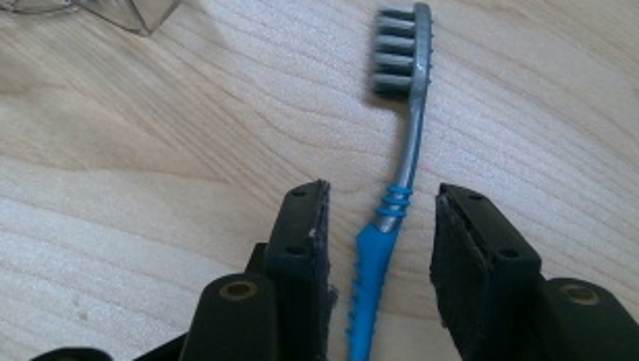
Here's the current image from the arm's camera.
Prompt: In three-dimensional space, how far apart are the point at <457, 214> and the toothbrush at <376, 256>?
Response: distance from the point at <457, 214> to the toothbrush at <376, 256> is roughly 4.0 cm

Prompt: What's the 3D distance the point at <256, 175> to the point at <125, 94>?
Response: The vector from the point at <256, 175> to the point at <125, 94> has a length of 4.5 cm.

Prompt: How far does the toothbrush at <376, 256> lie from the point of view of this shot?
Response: Seen from the camera, the toothbrush at <376, 256> lies at a depth of 12.5 cm.

